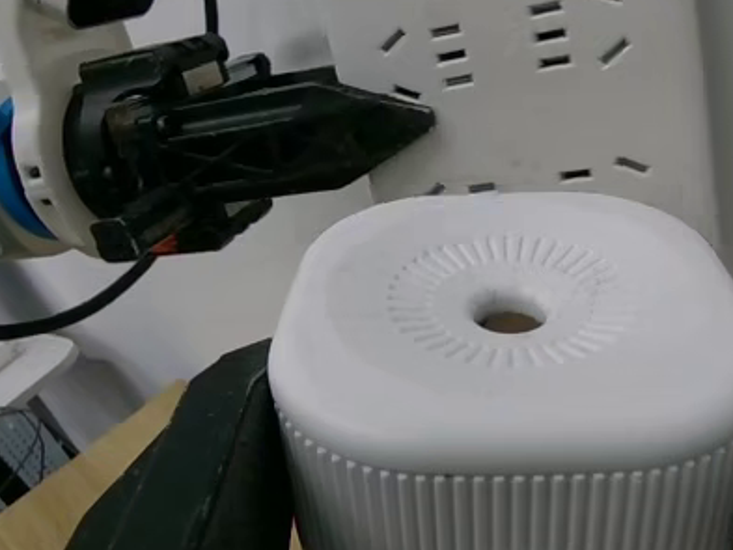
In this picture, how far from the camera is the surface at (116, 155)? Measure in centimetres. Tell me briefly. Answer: It's about 22 cm away.
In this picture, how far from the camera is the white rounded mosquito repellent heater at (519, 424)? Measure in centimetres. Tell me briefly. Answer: It's about 7 cm away.
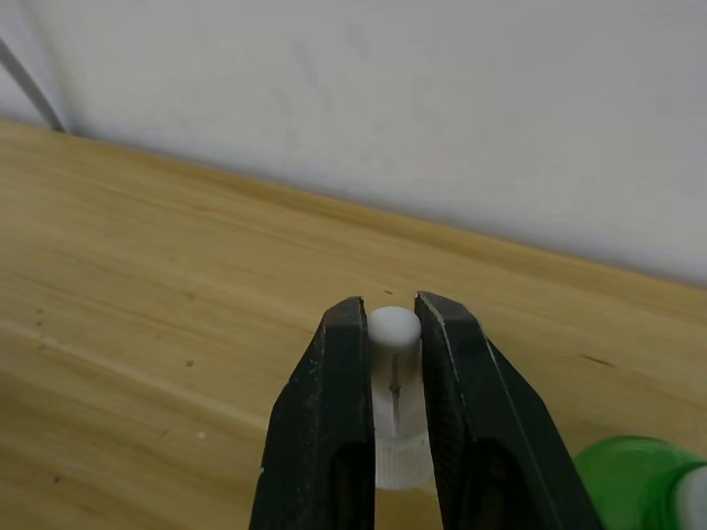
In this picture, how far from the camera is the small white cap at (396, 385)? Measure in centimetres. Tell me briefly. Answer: It's about 9 cm away.
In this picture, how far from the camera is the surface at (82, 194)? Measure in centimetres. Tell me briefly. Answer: It's about 19 cm away.
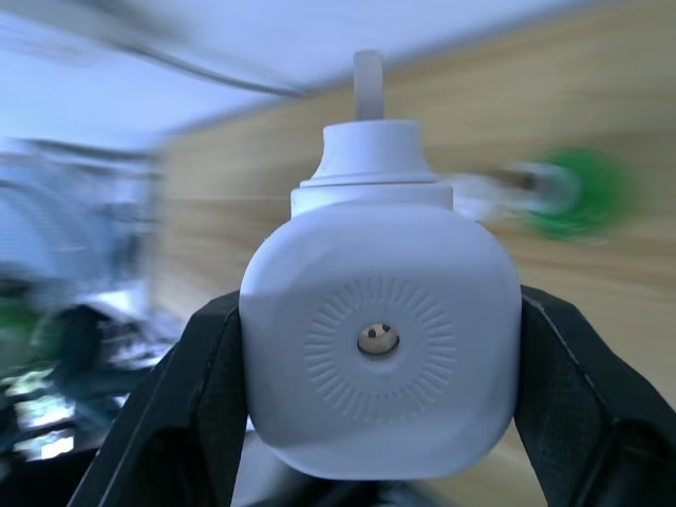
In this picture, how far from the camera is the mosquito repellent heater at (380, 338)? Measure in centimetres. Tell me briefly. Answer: It's about 8 cm away.
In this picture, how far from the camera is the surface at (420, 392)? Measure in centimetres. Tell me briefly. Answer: It's about 8 cm away.
